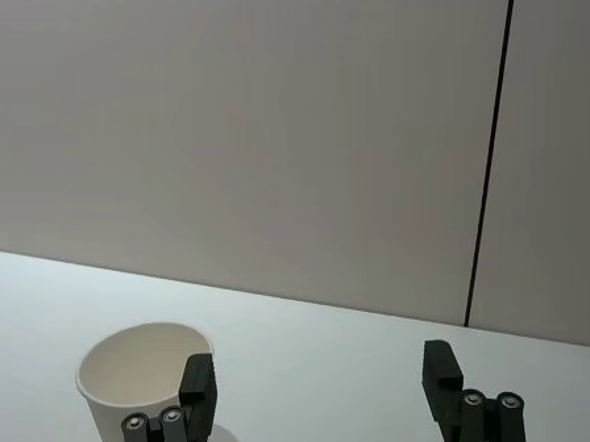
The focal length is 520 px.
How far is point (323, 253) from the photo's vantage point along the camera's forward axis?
0.59 m

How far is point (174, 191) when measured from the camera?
62.6 cm

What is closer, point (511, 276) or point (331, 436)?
point (331, 436)

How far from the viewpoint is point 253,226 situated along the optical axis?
0.61 metres

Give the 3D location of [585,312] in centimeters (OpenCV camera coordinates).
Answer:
(29.8, 9.4, 52.4)

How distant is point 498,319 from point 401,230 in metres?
0.14

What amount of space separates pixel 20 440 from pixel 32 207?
0.34 m

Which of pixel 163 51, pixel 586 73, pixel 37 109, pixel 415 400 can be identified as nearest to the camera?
pixel 586 73

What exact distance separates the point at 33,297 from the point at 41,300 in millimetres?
14

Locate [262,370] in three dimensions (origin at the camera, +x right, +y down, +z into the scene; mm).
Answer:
(-32, 150, 525)

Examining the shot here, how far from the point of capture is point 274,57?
1.688 feet

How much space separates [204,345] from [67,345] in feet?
0.87

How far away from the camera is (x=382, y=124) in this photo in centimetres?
50.8

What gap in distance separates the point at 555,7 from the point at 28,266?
2.220ft

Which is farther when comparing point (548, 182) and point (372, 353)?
point (372, 353)

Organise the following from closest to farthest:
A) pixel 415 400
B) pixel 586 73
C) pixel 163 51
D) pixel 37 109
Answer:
pixel 586 73 < pixel 415 400 < pixel 163 51 < pixel 37 109

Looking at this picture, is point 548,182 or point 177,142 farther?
point 177,142

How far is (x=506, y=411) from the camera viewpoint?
0.448ft

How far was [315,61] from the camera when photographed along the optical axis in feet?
1.65

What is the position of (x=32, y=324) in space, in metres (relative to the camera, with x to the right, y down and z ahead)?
(-0.298, 0.117, 0.594)

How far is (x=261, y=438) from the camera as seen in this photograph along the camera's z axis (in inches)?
17.99

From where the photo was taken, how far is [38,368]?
533 mm

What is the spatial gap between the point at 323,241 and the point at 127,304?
0.25 meters
